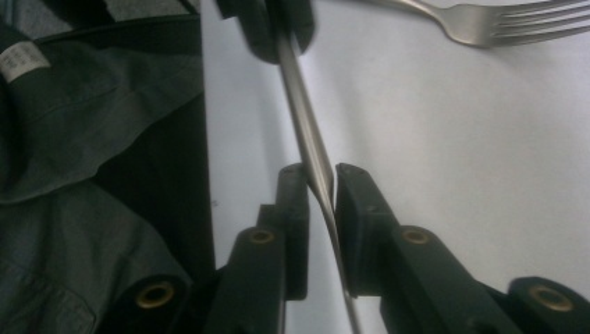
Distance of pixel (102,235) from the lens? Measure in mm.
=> roughly 200 mm
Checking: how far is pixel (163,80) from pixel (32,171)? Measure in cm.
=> roughly 10.7 cm
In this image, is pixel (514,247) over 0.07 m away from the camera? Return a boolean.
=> true
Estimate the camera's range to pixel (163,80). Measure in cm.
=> roughly 23.7 cm
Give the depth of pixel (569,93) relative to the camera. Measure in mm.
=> roughly 141 mm
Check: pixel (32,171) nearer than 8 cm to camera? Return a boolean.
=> false
